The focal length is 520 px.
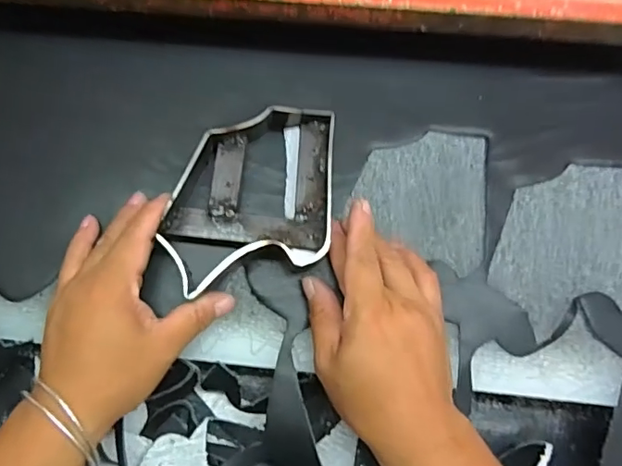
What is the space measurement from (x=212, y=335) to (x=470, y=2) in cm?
28.6

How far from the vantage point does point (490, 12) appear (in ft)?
1.170

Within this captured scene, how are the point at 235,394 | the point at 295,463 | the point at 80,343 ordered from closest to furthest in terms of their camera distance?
the point at 80,343, the point at 295,463, the point at 235,394

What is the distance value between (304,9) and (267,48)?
10.0 centimetres

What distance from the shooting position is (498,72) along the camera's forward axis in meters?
0.423

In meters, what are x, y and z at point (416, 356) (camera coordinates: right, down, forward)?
(0.058, 0.070, 0.307)

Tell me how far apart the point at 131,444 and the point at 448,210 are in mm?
278

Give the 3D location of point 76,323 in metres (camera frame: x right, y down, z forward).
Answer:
(-0.138, 0.053, 0.291)

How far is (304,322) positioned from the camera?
0.360m

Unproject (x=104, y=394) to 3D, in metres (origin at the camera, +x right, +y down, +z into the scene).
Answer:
(-0.118, 0.092, 0.288)

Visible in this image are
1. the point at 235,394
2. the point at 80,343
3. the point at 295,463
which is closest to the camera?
the point at 80,343

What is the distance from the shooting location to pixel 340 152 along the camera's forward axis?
391 millimetres

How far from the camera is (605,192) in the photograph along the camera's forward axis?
16.04 inches

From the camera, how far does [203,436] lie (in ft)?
1.150

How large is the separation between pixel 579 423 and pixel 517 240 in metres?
0.135

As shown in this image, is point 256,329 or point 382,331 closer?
point 382,331

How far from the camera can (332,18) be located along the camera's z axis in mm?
358

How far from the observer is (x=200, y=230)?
1.147 ft

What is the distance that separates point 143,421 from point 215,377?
0.059m

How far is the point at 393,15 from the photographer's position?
355 mm

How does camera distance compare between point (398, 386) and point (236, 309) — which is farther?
point (236, 309)

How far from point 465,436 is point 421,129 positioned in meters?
0.217

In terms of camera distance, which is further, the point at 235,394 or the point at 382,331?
the point at 235,394
